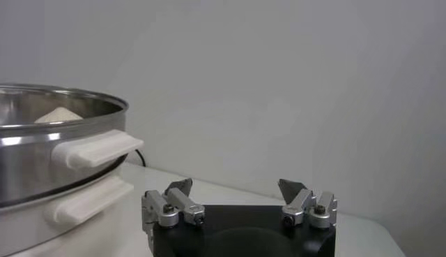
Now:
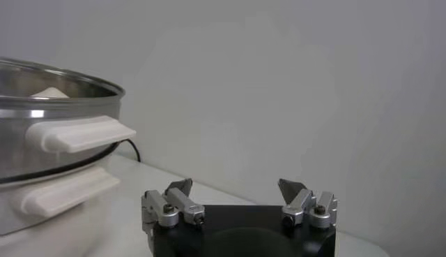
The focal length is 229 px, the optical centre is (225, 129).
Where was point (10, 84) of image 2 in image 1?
[20, 107]
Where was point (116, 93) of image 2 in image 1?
[121, 108]
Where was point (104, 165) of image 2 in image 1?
[118, 173]
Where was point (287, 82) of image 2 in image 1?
[278, 77]
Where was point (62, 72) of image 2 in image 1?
[68, 91]
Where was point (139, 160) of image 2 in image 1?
[144, 165]
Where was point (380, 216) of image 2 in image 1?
[377, 195]
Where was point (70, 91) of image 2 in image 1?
[76, 107]
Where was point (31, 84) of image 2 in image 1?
[39, 105]
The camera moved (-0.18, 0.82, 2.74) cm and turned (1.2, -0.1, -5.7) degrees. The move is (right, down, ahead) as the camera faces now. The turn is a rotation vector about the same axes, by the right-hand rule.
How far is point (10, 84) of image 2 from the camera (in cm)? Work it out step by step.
Same point in image 1: (20, 107)
Lens distortion: small
Corrected for the turn = (20, 107) rotated by (-1.2, 0.1, 5.7) degrees = (24, 92)
Disparity in x = 24 - 10 = 14 px
Pixels from centre = 24 - 225 = -201 px
Depth = (focal length × move right - pixels from centre × move ahead) / disparity = (229 × (-0.18) - (-201) × 2.74) / 14 = (-41.22 - (-550.74)) / 14 = 509.52 / 14 = 36.4 cm
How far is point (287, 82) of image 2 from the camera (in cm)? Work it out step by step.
Same point in image 1: (278, 77)
Lens distortion: small
Corrected for the turn = (278, 77) rotated by (-1.2, 0.1, 5.7) degrees = (283, 87)
Disparity in y = 87 - 82 = 5 px, too small to triangulate
Estimated depth ≈ 49.0 cm
